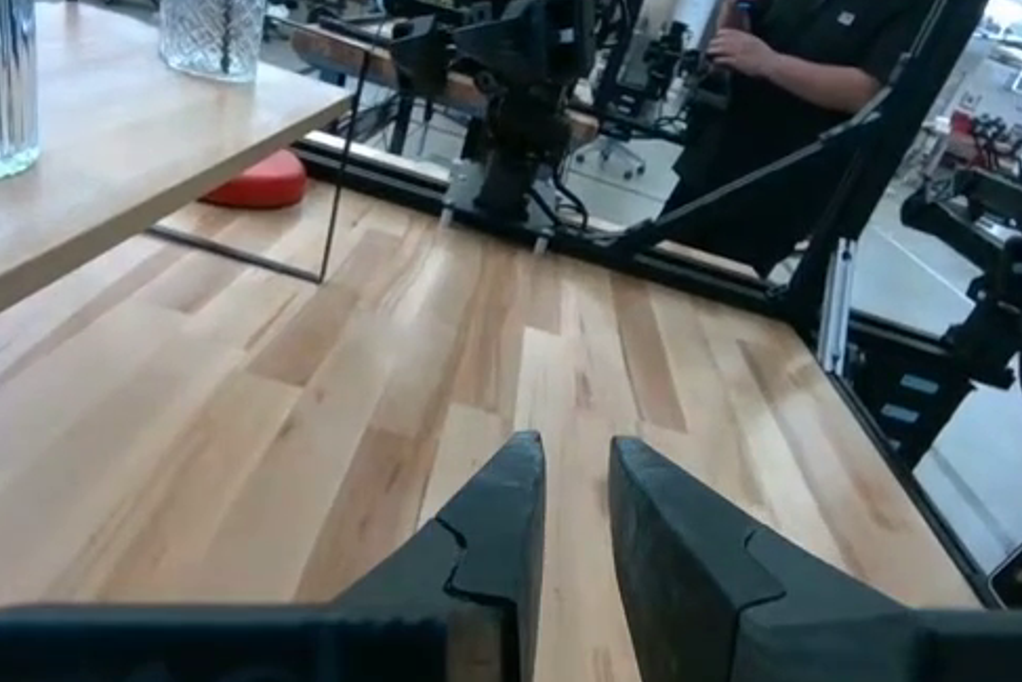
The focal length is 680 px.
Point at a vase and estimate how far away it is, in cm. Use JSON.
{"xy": [211, 24], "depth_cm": 38.7}
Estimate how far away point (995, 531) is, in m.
2.52
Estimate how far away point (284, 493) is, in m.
0.34
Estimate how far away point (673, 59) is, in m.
2.65
